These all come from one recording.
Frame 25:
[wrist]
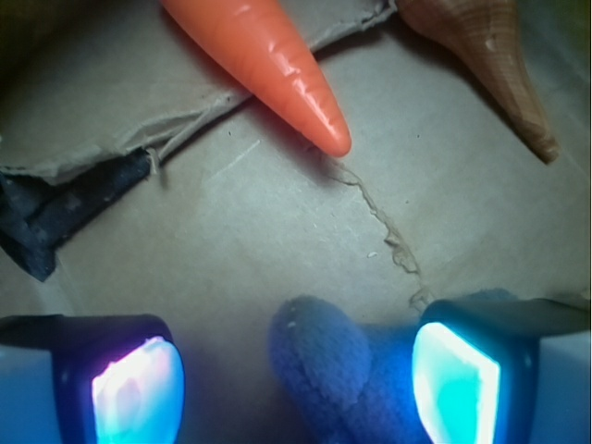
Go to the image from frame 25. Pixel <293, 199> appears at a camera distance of 9.0 centimeters.
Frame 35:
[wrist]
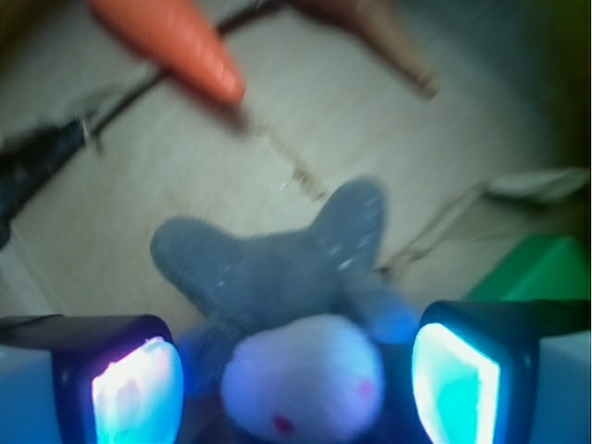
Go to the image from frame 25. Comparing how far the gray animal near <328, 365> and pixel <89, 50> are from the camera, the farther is pixel <89, 50>.
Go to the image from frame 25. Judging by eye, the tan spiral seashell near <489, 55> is 8.0 centimeters from the camera.
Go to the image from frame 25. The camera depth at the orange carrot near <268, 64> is 7.2 centimeters.
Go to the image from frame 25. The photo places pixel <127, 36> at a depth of 10.6 centimeters.
